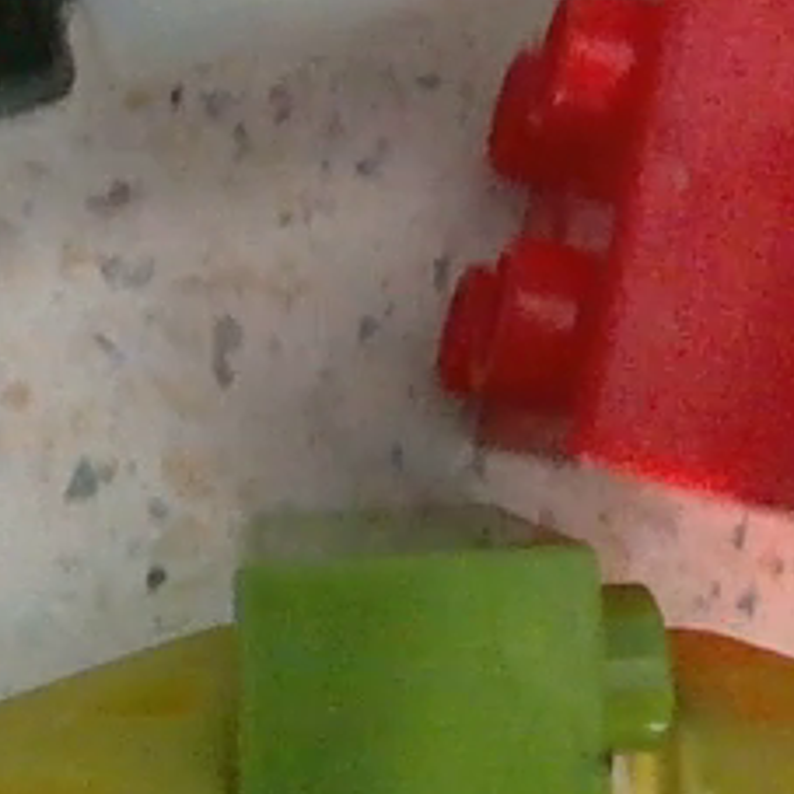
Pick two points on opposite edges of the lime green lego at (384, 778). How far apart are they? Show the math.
True span: about 1.9 cm
Edge pixels: (239, 778), (610, 778)
Apparent span = 610 - 239 = 371 px
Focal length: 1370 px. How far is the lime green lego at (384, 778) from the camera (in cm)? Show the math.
Depth = focal length * true span / apparent span = 1370 * 1.9 / 371 = 7.0 cm
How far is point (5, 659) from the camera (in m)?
0.096
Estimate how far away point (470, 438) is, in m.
0.103
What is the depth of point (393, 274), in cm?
10.4
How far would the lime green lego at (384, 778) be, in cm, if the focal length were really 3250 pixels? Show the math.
Depth = focal length * true span / apparent span = 3250 * 1.9 / 371 = 16.6 cm
